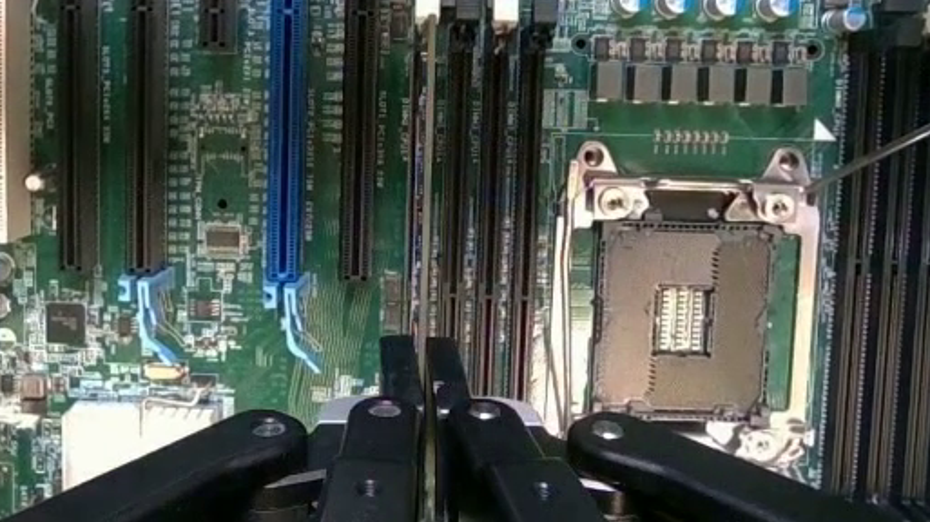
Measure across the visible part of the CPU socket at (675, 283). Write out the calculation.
Physical span ≈ 7.6 cm
Opposite edges: (555, 277), (815, 292)
Apparent span = √((815 − 555)² + (292 − 277)²) = 260 px
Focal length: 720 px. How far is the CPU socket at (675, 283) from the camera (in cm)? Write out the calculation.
Distance = focal length × physical span ÷ apparent span = 720 × 7.6 ÷ 260 = 21.0 cm
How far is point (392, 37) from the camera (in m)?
0.205
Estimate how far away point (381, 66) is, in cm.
20.6
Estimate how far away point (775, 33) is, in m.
0.202
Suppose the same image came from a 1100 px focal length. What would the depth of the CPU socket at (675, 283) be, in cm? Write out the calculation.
Distance = focal length × physical span ÷ apparent span = 1100 × 7.6 ÷ 260 = 32.2 cm
